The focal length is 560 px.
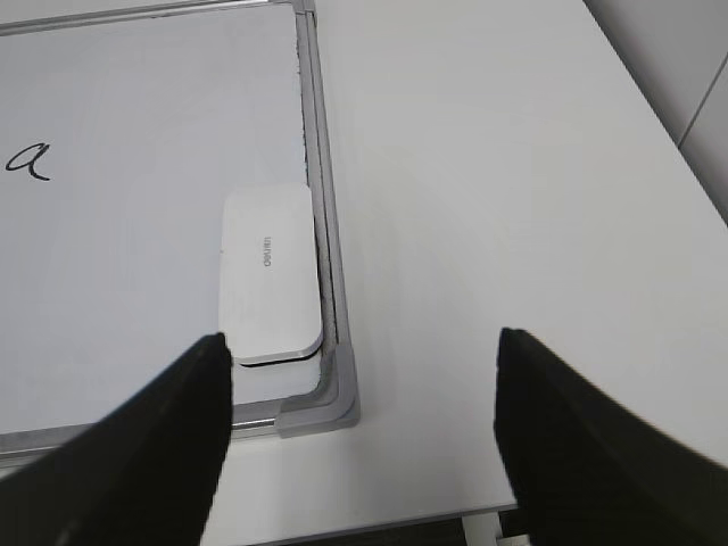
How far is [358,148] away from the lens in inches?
17.79

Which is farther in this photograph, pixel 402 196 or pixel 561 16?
pixel 561 16

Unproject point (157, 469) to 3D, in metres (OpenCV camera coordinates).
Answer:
(-0.030, 0.031, 0.080)

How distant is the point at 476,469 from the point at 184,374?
0.800 ft

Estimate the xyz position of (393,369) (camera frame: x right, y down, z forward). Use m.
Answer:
(0.016, 0.071, 0.338)

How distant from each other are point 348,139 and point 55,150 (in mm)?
241

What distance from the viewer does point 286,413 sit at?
0.312 m

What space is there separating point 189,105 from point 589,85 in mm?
346

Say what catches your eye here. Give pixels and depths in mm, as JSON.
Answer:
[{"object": "eraser", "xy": [270, 274], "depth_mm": 367}]

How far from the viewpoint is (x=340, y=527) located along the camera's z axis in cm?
29.0

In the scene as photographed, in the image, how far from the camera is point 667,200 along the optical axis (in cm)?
40.4

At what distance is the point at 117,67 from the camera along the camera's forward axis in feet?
1.722

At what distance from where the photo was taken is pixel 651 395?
320 millimetres

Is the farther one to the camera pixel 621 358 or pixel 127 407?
pixel 621 358

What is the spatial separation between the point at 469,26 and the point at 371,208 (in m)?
0.245

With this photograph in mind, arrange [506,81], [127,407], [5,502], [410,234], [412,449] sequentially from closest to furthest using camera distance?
[5,502], [127,407], [412,449], [410,234], [506,81]

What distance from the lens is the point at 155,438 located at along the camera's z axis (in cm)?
8.0

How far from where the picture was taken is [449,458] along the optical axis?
306 millimetres
